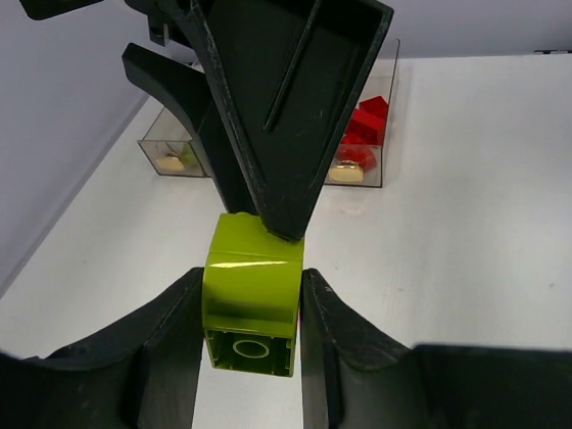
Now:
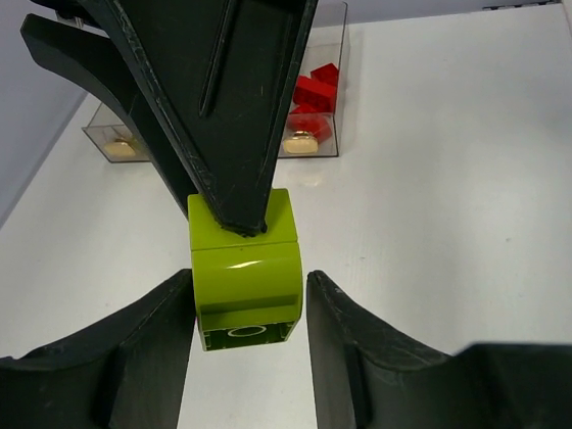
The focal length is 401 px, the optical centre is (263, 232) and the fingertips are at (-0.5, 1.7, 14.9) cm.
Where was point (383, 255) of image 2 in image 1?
[421, 289]
